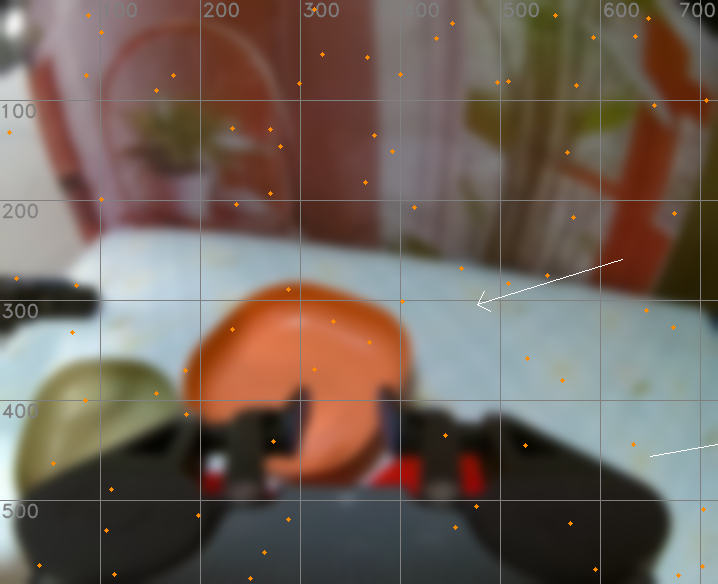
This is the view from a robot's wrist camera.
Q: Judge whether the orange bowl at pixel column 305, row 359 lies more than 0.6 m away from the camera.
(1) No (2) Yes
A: 1
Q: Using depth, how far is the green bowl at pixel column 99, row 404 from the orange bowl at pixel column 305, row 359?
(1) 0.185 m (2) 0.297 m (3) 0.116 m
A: 1
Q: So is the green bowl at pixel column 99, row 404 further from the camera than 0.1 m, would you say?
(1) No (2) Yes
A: 2
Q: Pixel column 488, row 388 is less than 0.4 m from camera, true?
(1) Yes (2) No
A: 1
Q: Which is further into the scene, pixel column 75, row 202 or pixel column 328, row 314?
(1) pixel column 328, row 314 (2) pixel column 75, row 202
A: 2
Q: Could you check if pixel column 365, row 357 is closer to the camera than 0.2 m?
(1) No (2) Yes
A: 1
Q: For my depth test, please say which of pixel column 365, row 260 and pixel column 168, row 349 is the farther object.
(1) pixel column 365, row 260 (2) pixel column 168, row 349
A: 1
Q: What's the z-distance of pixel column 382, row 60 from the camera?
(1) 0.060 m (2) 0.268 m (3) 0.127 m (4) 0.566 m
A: 2
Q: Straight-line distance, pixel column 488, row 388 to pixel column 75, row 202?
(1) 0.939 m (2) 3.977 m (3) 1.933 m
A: 1
